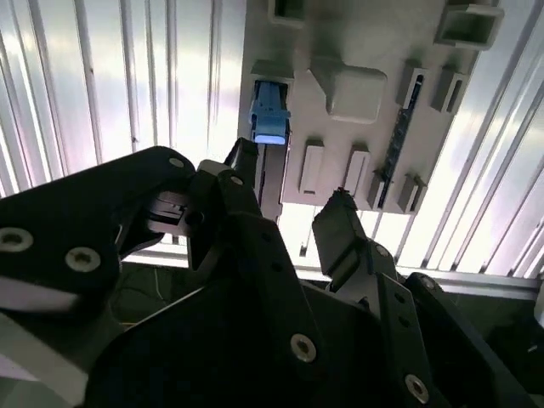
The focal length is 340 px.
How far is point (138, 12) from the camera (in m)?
0.296
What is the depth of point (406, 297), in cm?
9.4
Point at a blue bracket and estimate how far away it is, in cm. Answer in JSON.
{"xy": [269, 114], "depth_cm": 19.4}
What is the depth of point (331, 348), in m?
0.075
